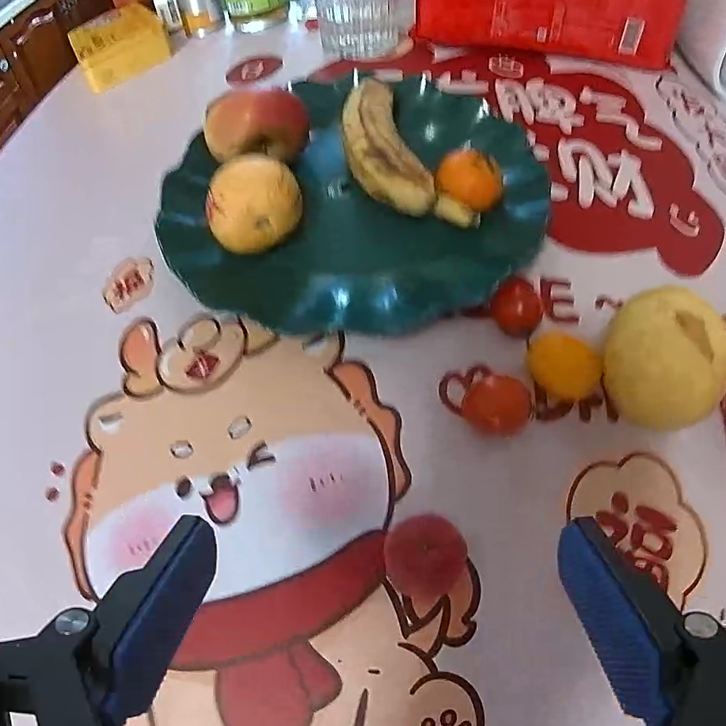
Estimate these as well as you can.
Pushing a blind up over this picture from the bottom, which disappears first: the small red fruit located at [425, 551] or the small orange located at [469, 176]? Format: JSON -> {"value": "the small red fruit"}
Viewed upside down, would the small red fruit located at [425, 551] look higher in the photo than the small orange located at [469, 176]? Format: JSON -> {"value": "yes"}
